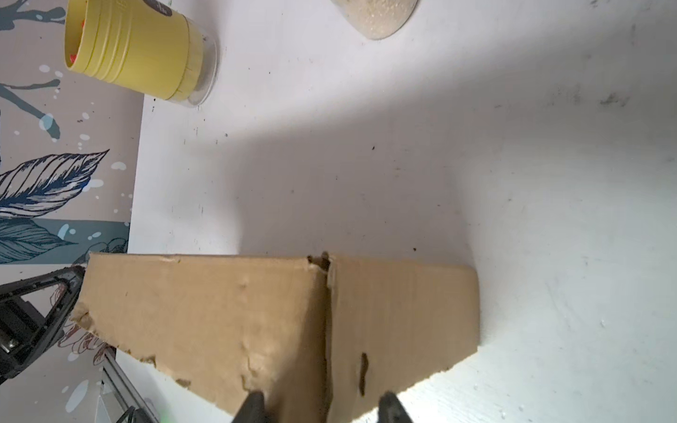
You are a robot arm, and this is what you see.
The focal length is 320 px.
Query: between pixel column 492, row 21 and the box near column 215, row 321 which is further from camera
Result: pixel column 492, row 21
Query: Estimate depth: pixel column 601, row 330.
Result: 18.0 centimeters
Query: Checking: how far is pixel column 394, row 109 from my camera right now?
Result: 27.3 centimeters
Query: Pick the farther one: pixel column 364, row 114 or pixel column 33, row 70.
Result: pixel column 33, row 70
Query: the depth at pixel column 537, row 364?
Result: 19.6 centimeters
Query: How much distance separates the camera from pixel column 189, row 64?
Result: 42.2 centimeters
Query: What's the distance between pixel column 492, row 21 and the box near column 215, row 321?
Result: 24.9 centimeters
